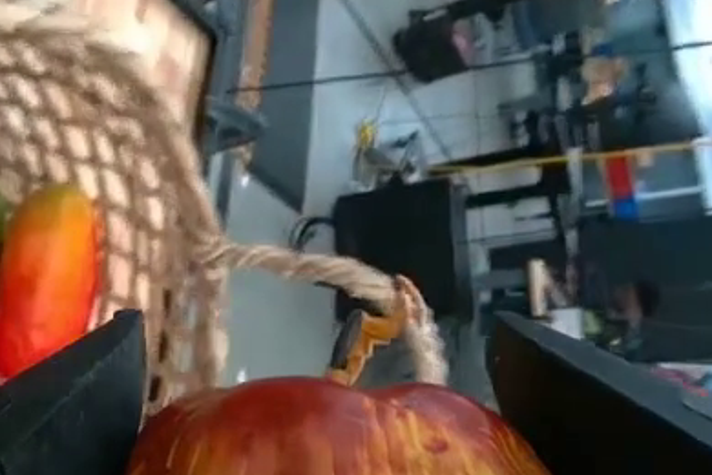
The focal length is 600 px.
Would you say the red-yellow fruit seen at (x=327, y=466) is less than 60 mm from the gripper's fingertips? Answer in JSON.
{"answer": true}

